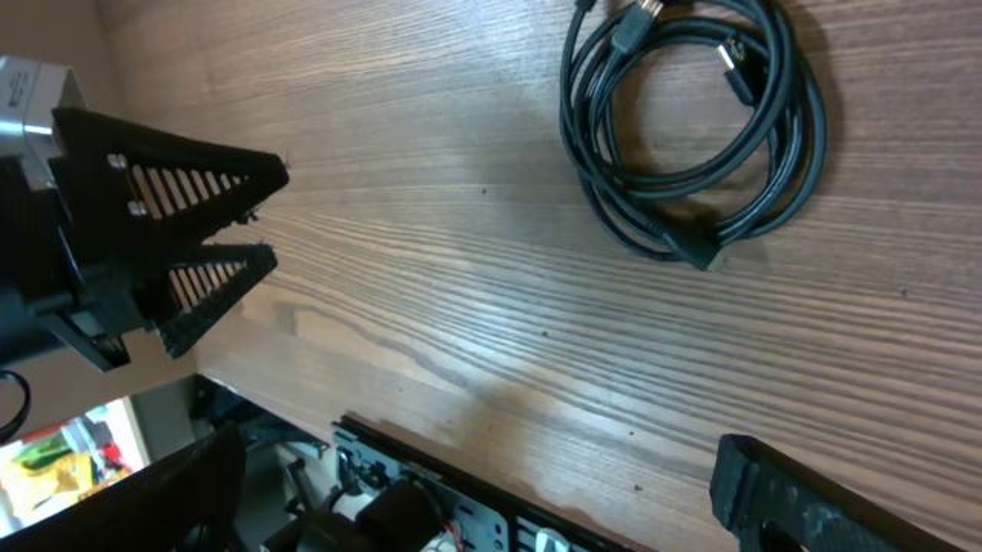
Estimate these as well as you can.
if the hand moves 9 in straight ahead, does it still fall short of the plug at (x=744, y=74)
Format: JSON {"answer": false}
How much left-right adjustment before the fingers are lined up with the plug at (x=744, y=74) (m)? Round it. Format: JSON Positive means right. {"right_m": 0.12}
